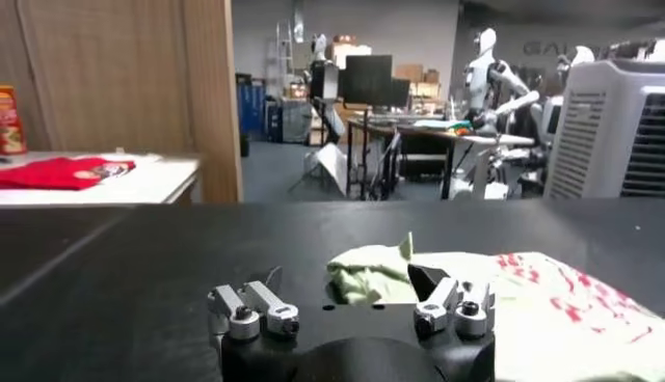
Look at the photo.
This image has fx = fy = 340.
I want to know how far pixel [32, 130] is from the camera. roughly 1.218 metres
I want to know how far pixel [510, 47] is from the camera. roughly 7.126 metres
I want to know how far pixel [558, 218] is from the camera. roughly 0.640 metres
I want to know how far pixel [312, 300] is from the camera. roughly 0.378 metres
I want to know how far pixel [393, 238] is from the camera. roughly 0.539 metres
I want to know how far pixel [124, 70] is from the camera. roughly 1.260 metres
